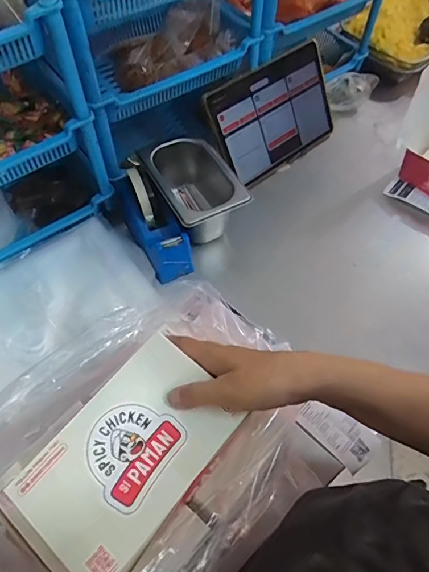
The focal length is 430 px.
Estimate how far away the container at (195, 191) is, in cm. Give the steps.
Endpoints: (157, 144), (218, 238)
Actual size: about 17.6 cm
Size in the image = sqrt((218 - 157)^2 + (238 - 144)^2) = 112 px
Depth = focal length * actual size / size in the image = 430 * 17.6 / 112 = 67.6 cm
